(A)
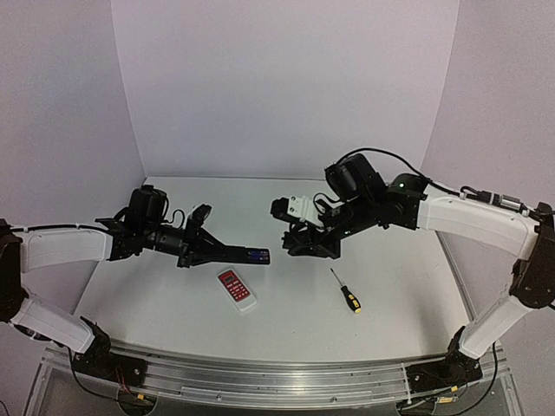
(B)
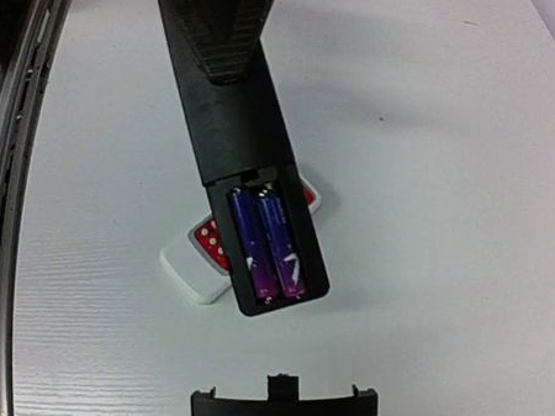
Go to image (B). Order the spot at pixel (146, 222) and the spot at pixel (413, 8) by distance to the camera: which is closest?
Of the spot at pixel (146, 222) and the spot at pixel (413, 8), nearest the camera position is the spot at pixel (146, 222).
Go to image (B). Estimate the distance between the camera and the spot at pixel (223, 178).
The depth of the spot at pixel (223, 178) is 16.5 centimeters.
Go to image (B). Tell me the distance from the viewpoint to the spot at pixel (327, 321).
From where the picture was taken, the spot at pixel (327, 321) is about 32.1 centimeters away.
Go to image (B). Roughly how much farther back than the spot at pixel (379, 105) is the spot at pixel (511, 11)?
The spot at pixel (511, 11) is more remote from the camera than the spot at pixel (379, 105) by 14.3 centimeters.
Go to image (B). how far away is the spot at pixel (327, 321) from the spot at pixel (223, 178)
The distance from the spot at pixel (223, 178) to the spot at pixel (327, 321) is 19.4 centimeters.
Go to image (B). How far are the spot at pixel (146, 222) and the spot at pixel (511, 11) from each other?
The real-world distance between the spot at pixel (146, 222) and the spot at pixel (511, 11) is approximately 62.2 centimeters.
